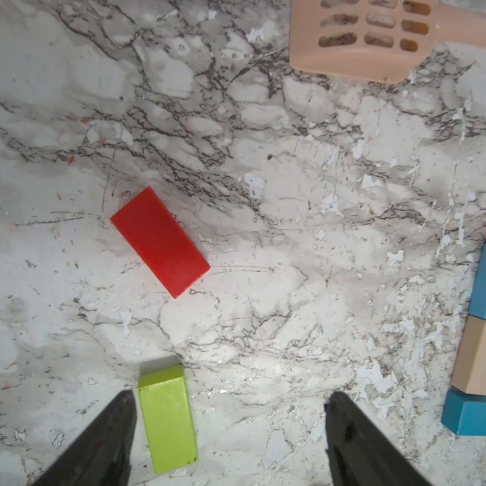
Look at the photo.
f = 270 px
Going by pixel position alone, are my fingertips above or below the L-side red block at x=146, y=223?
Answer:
The fingertips appear below the L-side red block at x=146, y=223 in the camera image.
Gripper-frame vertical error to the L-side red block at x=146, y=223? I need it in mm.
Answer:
The gripper should go 26 millimetres up.
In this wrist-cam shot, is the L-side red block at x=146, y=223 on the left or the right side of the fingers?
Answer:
My answer: left.
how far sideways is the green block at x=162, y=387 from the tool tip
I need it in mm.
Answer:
Best guess: 44 millimetres left.
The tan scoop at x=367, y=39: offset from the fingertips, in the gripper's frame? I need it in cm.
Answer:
It's 8.8 centimetres right, 12.1 centimetres up and 14.9 centimetres forward in the gripper's frame.
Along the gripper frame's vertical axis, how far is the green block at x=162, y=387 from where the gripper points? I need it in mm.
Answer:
Shift 67 millimetres down.
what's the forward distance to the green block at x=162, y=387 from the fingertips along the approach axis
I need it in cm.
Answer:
Roughly 5.7 centimetres.
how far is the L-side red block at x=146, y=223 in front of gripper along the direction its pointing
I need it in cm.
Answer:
Approximately 8.9 centimetres.
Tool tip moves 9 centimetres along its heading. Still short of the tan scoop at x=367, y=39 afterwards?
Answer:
Yes
